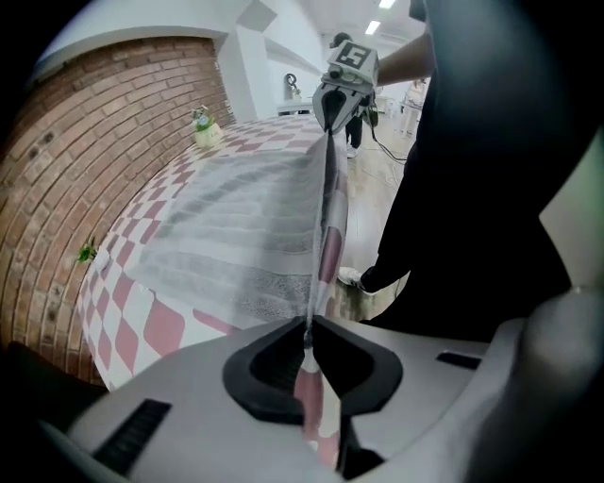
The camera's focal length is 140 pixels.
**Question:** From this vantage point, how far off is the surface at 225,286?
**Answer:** Roughly 15.3 cm from the viewpoint.

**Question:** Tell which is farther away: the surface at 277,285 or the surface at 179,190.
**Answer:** The more distant is the surface at 179,190.

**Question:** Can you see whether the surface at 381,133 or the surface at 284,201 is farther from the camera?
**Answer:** The surface at 381,133 is further.

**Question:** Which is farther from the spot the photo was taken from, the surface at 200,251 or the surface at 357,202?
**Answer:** That's the surface at 357,202.

